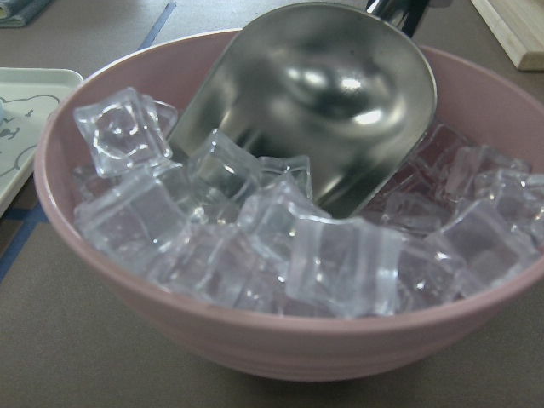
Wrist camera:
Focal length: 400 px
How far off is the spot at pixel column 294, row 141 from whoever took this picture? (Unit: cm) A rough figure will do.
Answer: 19 cm.
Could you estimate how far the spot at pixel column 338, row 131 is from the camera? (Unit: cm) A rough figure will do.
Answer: 19 cm.
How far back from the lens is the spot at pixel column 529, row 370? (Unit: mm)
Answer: 189 mm.
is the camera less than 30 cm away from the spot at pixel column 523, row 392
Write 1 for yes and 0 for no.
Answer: 1
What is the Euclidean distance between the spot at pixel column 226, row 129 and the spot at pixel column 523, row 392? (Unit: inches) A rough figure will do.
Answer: 7 in.
